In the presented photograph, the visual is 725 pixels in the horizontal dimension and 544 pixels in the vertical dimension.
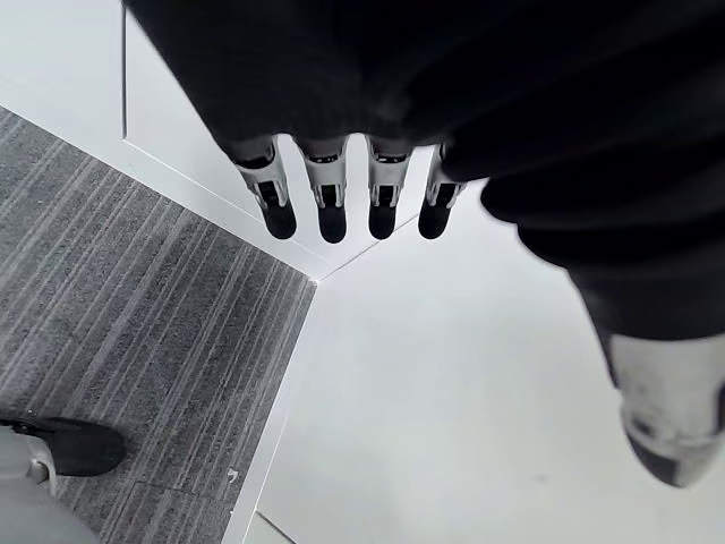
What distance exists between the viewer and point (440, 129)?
7.0cm

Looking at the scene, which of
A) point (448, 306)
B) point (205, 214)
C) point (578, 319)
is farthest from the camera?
point (205, 214)

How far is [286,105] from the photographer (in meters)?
0.07

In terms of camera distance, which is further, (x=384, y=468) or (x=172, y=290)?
(x=172, y=290)

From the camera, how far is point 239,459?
0.58m

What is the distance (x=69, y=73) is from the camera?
428mm

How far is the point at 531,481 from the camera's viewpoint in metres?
0.19

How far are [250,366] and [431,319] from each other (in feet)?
1.35

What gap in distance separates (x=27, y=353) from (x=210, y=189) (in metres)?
0.34

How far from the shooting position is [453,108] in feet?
0.21

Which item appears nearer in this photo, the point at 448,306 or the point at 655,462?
the point at 655,462

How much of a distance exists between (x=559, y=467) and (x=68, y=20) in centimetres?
60.7

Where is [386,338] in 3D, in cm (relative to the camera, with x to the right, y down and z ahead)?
(1.7, 7.3, 40.7)

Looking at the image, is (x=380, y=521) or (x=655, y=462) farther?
(x=380, y=521)

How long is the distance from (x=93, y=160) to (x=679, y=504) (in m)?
0.78

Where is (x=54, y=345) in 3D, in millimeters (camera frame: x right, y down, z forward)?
(-457, 99, 486)

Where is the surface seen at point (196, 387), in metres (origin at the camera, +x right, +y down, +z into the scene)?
(-0.294, 0.184, 0.570)

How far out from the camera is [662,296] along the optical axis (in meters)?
0.07

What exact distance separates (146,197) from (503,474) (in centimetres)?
66.4

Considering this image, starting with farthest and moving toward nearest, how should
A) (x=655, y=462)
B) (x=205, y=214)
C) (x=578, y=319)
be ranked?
(x=205, y=214), (x=578, y=319), (x=655, y=462)

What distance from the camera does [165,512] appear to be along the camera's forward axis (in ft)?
1.66

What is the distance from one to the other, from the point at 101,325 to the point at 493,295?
1.873 ft

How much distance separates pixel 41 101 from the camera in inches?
19.05
